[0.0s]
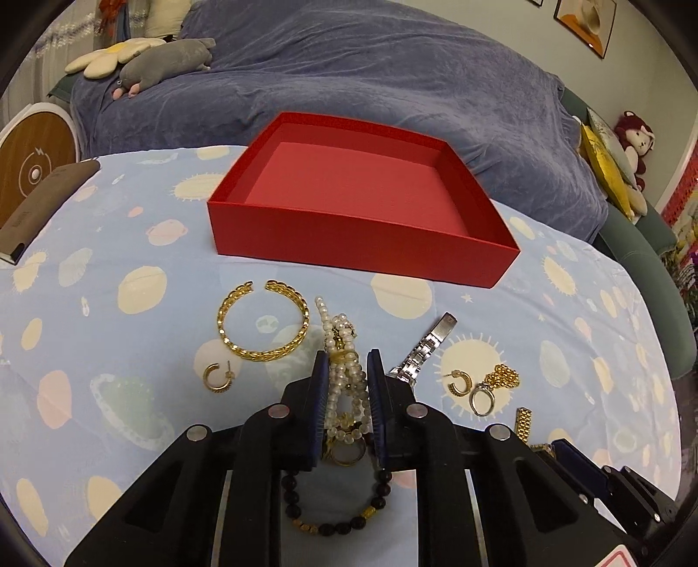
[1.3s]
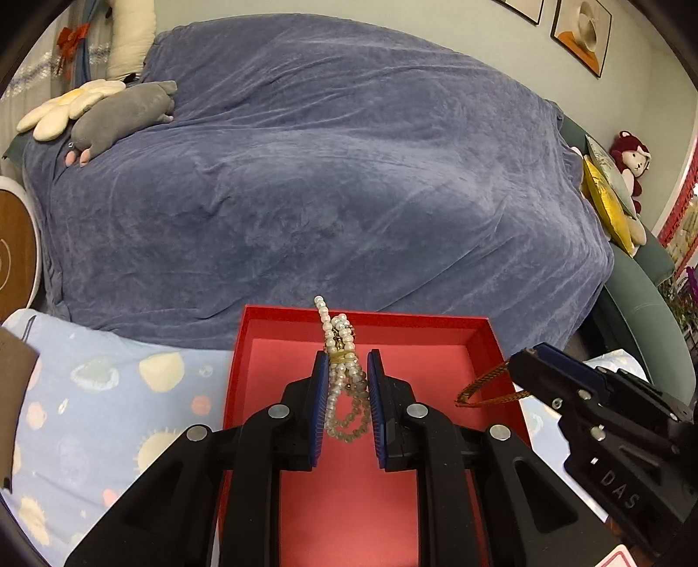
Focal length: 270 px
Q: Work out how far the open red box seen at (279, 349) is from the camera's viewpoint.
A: 25 cm.
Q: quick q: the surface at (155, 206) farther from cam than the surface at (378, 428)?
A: Yes.
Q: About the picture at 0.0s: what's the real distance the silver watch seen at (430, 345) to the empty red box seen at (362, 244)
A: 8 cm.
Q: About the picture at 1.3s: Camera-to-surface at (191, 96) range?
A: 71 cm.
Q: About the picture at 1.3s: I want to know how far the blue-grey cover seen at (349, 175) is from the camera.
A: 56 cm.
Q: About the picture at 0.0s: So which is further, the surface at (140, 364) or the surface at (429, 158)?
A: The surface at (429, 158).
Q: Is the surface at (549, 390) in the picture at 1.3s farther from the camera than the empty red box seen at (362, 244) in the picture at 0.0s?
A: No.
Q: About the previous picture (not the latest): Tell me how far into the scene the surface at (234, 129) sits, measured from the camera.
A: 62 cm.
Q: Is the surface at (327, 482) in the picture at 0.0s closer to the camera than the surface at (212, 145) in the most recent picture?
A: Yes.
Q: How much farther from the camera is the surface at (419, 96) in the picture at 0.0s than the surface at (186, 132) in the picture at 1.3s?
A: 17 cm.
